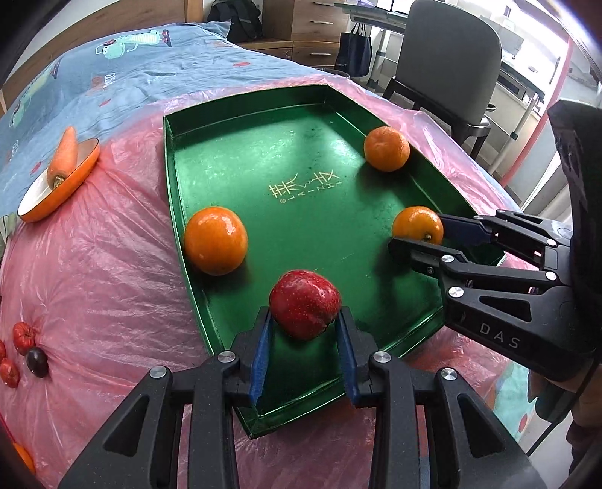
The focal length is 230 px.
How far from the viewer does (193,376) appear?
6.8 cm

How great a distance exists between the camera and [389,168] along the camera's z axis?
0.192 metres

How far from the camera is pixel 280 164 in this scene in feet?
0.655

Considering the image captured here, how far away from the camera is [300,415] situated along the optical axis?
0.084 m

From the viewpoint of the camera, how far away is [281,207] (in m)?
0.175

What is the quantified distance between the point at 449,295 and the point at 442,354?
71 millimetres

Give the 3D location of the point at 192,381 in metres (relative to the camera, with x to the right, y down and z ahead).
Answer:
(-0.038, 0.044, 0.066)

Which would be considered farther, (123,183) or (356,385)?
(123,183)

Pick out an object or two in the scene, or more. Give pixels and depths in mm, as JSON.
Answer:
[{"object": "loose orange", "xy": [215, 240], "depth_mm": 121}, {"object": "green tray", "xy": [263, 158], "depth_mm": 203}, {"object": "red apple", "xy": [304, 309], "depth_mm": 104}]

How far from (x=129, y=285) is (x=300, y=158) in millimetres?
182

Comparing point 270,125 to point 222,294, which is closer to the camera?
point 222,294

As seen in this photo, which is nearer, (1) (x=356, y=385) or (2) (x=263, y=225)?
(1) (x=356, y=385)

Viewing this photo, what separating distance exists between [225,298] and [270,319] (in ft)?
0.135

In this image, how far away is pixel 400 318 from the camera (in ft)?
0.458

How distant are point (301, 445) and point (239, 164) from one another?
0.220 m

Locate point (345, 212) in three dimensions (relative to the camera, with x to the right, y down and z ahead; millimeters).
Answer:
(34, -33, 178)

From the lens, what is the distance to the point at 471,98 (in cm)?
50.9

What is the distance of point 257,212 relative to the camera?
0.170m
